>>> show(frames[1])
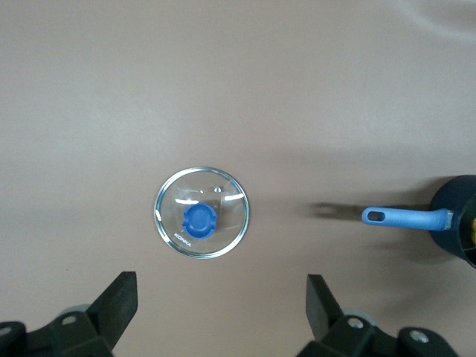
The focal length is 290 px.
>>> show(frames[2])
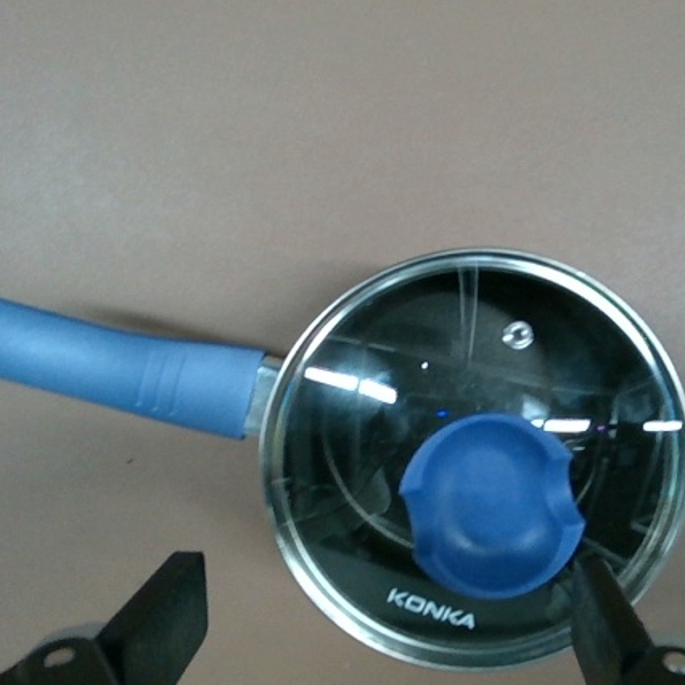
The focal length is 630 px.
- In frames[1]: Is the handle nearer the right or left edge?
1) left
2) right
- 2) right
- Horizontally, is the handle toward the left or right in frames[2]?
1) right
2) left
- 2) left
